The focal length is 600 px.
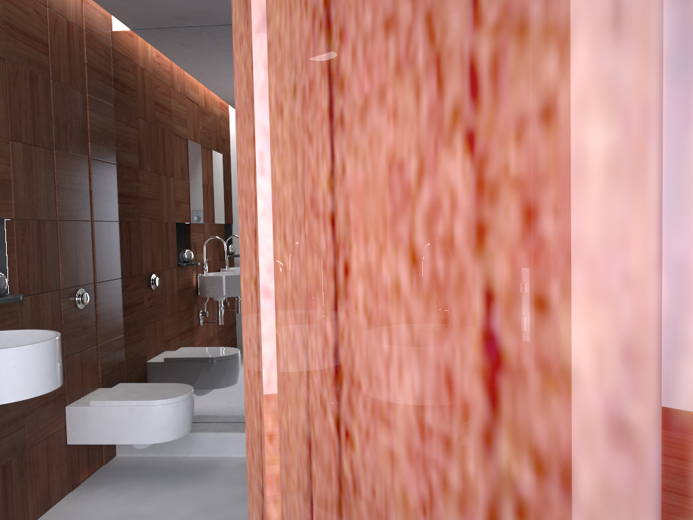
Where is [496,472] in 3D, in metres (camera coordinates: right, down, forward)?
(0.05, 0.07, 0.20)

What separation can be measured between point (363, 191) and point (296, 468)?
240mm

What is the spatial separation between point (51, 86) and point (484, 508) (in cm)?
299

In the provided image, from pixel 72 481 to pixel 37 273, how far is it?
1013mm

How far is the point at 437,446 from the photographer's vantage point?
241 millimetres

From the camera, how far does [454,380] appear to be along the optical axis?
0.23m

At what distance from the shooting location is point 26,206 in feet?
8.23

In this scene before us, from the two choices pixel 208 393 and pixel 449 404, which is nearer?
pixel 449 404

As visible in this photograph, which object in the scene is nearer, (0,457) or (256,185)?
(256,185)

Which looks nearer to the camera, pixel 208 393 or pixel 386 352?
pixel 386 352

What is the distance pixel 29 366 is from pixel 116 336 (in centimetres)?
146

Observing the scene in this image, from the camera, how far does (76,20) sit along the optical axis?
2.94 meters

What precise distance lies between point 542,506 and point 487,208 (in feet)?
0.31

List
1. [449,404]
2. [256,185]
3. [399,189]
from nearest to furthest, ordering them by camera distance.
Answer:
[449,404]
[399,189]
[256,185]

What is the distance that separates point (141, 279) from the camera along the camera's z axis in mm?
3360

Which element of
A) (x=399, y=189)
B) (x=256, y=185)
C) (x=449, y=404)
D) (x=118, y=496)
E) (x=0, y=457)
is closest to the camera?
(x=449, y=404)

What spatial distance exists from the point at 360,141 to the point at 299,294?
0.48 feet

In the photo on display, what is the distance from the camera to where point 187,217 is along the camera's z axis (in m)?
3.32

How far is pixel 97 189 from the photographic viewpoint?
310cm

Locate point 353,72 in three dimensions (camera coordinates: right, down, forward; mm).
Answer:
(4, -96, 308)

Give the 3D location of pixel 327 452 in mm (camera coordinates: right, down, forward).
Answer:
(-12, 120, 374)

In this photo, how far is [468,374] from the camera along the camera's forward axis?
8.6 inches

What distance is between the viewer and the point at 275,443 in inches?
20.1
